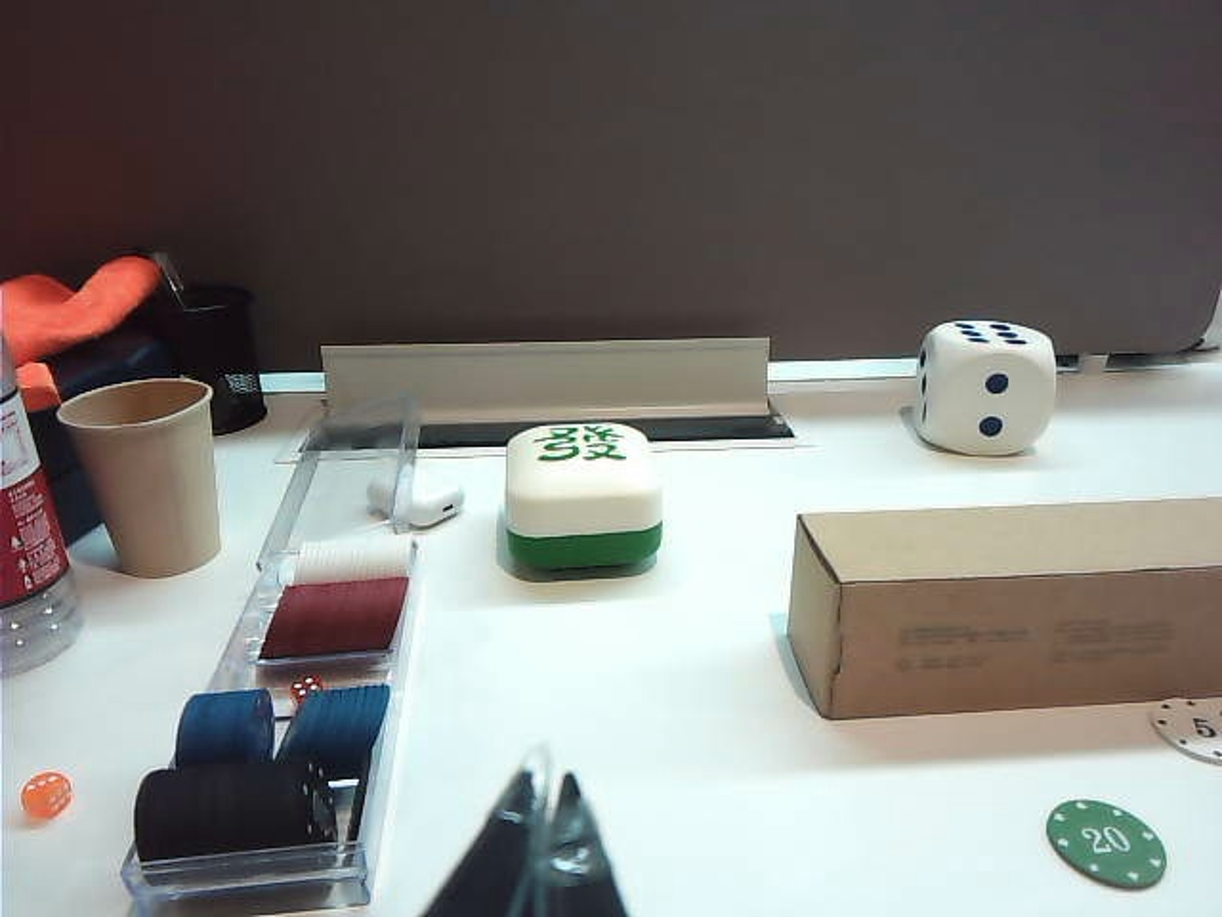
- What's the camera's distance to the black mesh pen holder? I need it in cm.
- 64.9cm
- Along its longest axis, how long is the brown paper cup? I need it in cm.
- 10.8cm
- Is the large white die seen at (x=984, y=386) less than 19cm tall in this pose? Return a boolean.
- True
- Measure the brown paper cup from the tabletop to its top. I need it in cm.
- 9.1cm
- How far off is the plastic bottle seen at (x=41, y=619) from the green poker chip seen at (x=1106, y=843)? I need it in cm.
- 45.0cm
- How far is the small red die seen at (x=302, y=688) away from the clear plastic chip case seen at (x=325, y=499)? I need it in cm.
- 20.8cm
